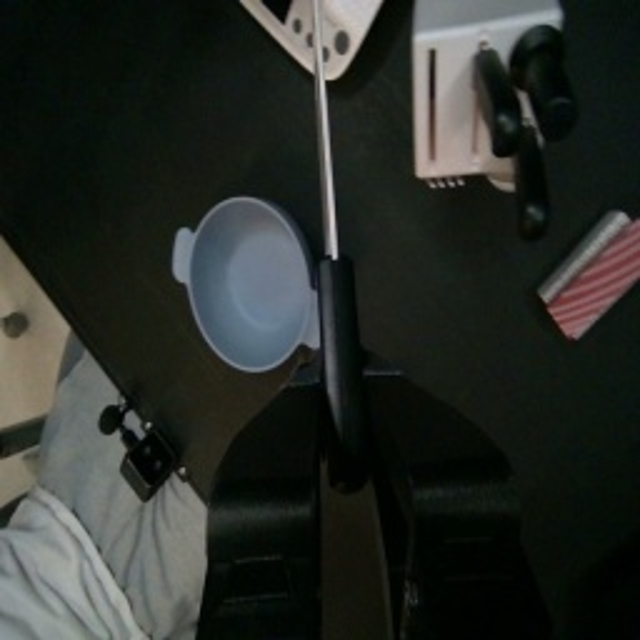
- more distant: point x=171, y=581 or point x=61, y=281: point x=171, y=581
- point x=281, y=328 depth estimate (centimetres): 39.4
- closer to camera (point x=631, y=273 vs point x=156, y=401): point x=631, y=273
